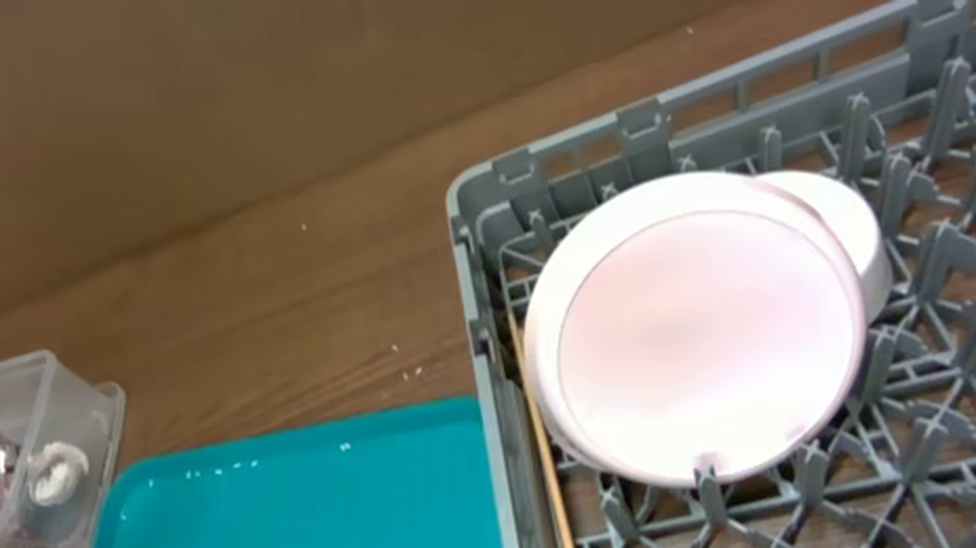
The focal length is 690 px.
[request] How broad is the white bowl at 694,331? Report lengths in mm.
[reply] 173 mm
